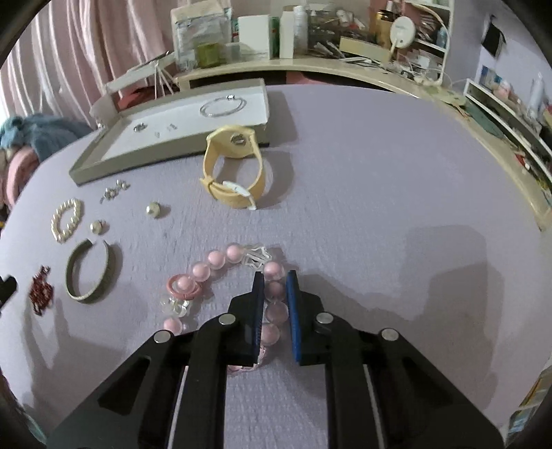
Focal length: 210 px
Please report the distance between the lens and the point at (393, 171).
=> Somewhere near 19.2 cm.
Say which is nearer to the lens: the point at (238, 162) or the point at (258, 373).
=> I'd say the point at (258, 373).
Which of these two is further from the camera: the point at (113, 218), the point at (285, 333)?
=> The more distant is the point at (113, 218).
